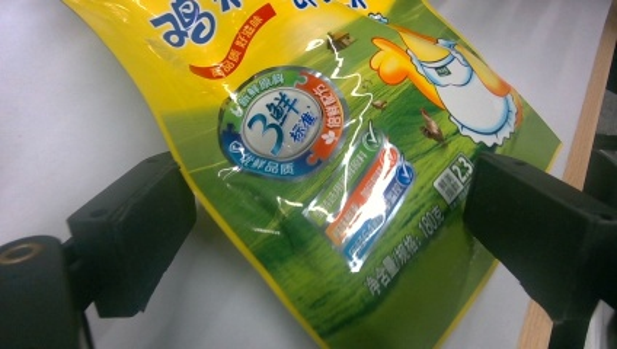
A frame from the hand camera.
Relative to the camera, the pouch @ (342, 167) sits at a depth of 9.4 cm.
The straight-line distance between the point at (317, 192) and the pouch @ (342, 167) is 1.1 cm.
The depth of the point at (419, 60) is 11.6 cm.
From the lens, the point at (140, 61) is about 10.6 cm away.
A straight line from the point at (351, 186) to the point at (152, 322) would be 6.8 cm long.
